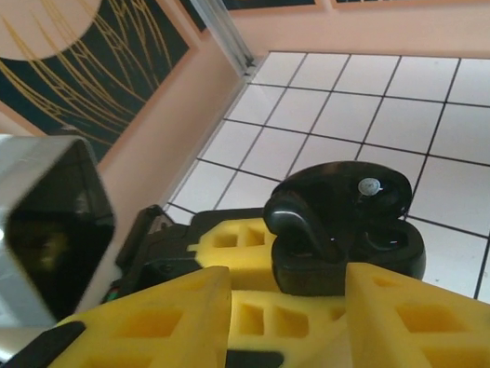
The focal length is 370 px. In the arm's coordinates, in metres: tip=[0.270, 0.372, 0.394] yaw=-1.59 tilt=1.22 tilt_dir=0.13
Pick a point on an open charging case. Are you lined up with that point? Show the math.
Open charging case: pixel (350, 224)
Spot straight below the gripper: (319, 313)
Offset right in the image ≈ 0.013 m
Offset up in the image ≈ 0.028 m
Image right, in the arm's axes = (cos(yaw), sin(yaw)) = (cos(-1.59), sin(-1.59)) = (-0.019, -1.000)
Image up, in the arm's axes = (-sin(yaw), cos(yaw)) = (1.000, -0.019)
Move = offset right × image right + offset up × image up = 0.013 × (-0.019, -1.000) + 0.028 × (1.000, -0.019) = (0.028, -0.014) m
Goal = tip + move = (0.270, 0.372) + (0.028, -0.014) = (0.298, 0.358) m
Length of the move = √(0.028² + (-0.014)²) = 0.031 m
Lined up (within 0.02 m)? 0.031 ≥ 0.02, so no
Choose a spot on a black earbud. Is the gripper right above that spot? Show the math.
Black earbud: pixel (287, 213)
Spot straight below the gripper: (319, 313)
Offset right in the image ≈ -0.004 m
Offset up in the image ≈ 0.029 m
Image right, in the arm's axes = (cos(yaw), sin(yaw)) = (cos(-1.59), sin(-1.59)) = (-0.019, -1.000)
Image up, in the arm's axes = (-sin(yaw), cos(yaw)) = (1.000, -0.019)
Move = offset right × image right + offset up × image up = -0.004 × (-0.019, -1.000) + 0.029 × (1.000, -0.019) = (0.029, 0.003) m
Goal = tip + move = (0.270, 0.372) + (0.029, 0.003) = (0.299, 0.375) m
Length of the move = √(0.029² + 0.003²) = 0.029 m
Lined up (within 0.02 m)? 0.029 ≥ 0.02, so no
